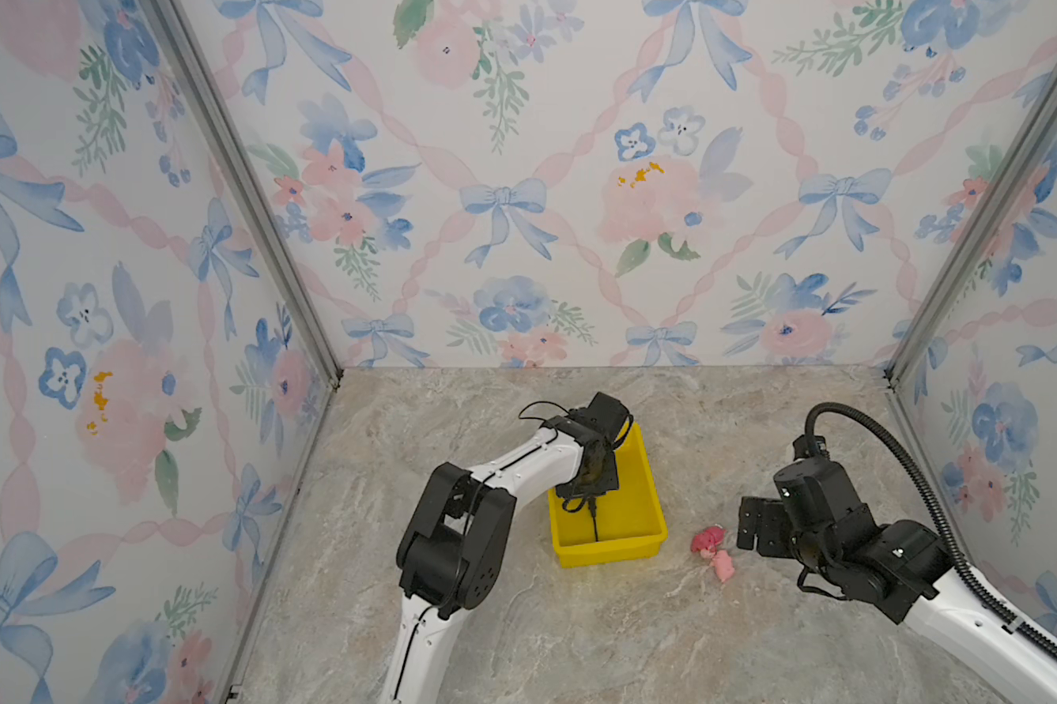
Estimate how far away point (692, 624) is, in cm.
89.7
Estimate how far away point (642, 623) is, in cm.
89.9
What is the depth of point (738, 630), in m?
0.892
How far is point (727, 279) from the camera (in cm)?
109.2
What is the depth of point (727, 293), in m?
1.114
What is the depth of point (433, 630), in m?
0.599
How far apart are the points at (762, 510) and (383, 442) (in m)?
0.726
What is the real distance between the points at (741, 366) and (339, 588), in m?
0.872
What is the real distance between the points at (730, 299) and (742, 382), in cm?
17.7
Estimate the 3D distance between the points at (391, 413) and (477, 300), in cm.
27.9
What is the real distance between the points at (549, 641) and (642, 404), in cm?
50.1
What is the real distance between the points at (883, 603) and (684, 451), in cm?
58.4
